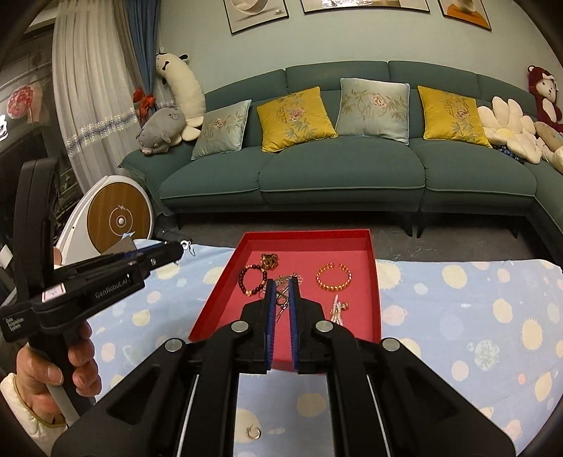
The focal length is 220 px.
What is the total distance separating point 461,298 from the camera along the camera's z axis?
9.47 inches

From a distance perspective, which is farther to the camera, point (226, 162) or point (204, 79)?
point (204, 79)

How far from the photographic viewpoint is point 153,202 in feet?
4.117

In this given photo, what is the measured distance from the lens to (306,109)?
1095 millimetres

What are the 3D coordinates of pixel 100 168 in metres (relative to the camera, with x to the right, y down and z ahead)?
(-1.278, -0.419, 1.080)

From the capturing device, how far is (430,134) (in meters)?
0.861

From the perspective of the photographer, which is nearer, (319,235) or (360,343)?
(360,343)

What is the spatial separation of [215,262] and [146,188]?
1.121 meters

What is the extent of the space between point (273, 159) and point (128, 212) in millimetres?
884

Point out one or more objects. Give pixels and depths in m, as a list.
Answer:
- tablecloth [457, 316]: 0.220 m

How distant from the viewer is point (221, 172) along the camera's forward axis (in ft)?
3.398

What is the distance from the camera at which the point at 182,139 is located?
4.421 feet

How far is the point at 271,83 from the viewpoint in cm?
127.0

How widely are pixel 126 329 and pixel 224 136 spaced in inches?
47.73

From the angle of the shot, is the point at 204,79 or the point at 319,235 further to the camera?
the point at 204,79

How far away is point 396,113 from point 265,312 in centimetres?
119.7

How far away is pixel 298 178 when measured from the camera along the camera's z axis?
86.5 centimetres

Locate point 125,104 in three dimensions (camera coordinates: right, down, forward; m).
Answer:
(-1.206, -0.958, 1.140)
